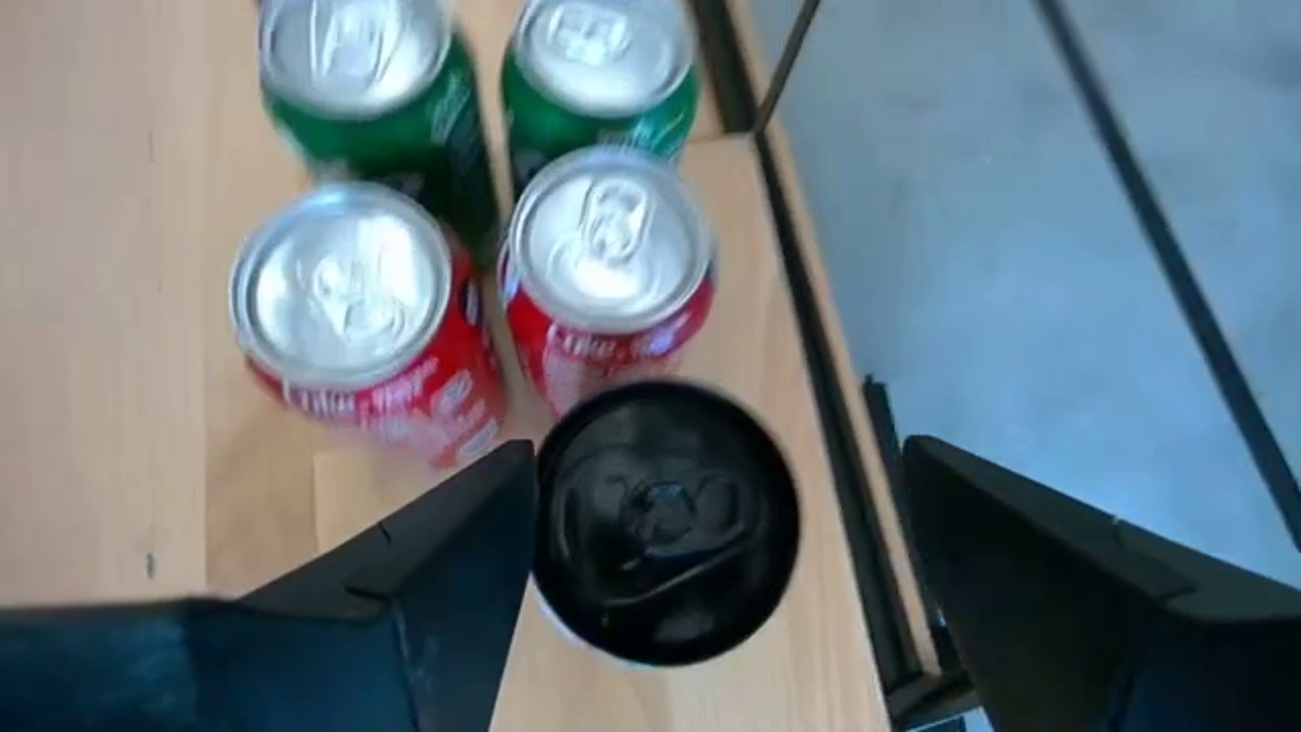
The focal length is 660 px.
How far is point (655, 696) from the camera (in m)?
0.258
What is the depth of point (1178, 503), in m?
1.231
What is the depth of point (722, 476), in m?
0.127
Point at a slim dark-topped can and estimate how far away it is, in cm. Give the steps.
Position in the image: (661, 517)
Opposite edges: (661, 666), (673, 383)
Apparent span = √((673 − 661)² + (666 − 383)²) = 283 px
True span ≈ 5.2 cm
Depth = focal length × true span / apparent span = 660 × 5.2 / 283 = 12.1 cm
